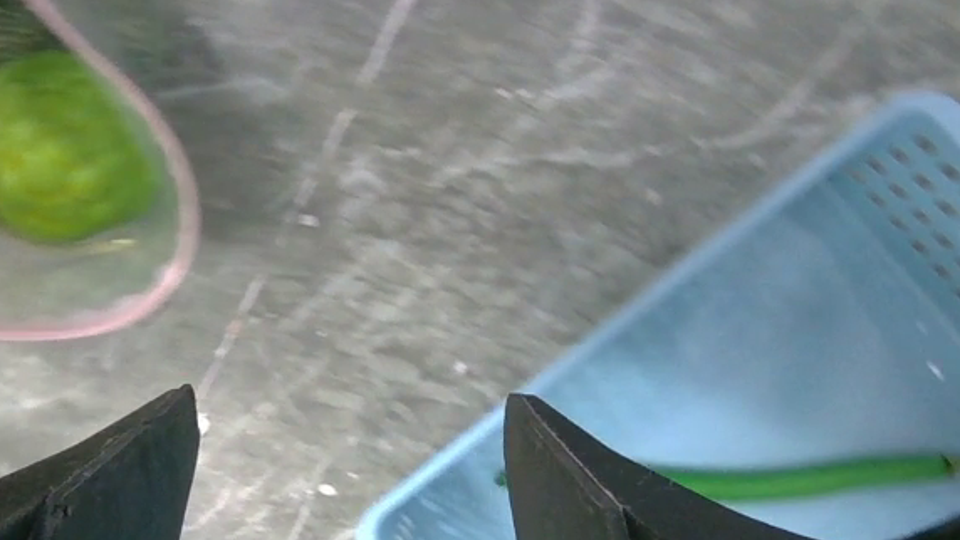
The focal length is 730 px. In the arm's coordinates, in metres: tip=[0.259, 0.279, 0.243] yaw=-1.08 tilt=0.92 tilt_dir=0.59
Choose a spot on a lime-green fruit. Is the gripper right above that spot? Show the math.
Lime-green fruit: pixel (61, 160)
Going straight down, the gripper lands at: (428, 372)
Offset right in the image ≈ -0.123 m
Offset up in the image ≈ 0.080 m
Image right, in the arm's axes = (cos(yaw), sin(yaw)) = (cos(-1.08), sin(-1.08)) = (0.471, -0.882)
Image up, in the arm's axes = (-sin(yaw), cos(yaw)) = (0.882, 0.471)
Move = offset right · image right + offset up · image up = -0.123 · (0.471, -0.882) + 0.080 · (0.882, 0.471) = (0.013, 0.146) m
New position = tip + move = (0.259, 0.279) + (0.013, 0.146) = (0.272, 0.425) m
Distance to move = √(0.013² + 0.146²) = 0.147 m
Lined up (within 0.02 m)? 0.147 ≥ 0.02, so no
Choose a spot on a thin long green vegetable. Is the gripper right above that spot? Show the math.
Thin long green vegetable: pixel (871, 470)
Going straight down, the gripper lands at: (428, 372)
Offset right in the image ≈ 0.213 m
Offset up in the image ≈ -0.046 m
Image right, in the arm's axes = (cos(yaw), sin(yaw)) = (cos(-1.08), sin(-1.08)) = (0.471, -0.882)
Image up, in the arm's axes = (-sin(yaw), cos(yaw)) = (0.882, 0.471)
Move = offset right · image right + offset up · image up = 0.213 · (0.471, -0.882) + (-0.046) · (0.882, 0.471) = (0.060, -0.210) m
New position = tip + move = (0.259, 0.279) + (0.060, -0.210) = (0.319, 0.069) m
Distance to move = √(0.060² + (-0.210)²) = 0.218 m
Lined up (within 0.02 m)? 0.218 ≥ 0.02, so no
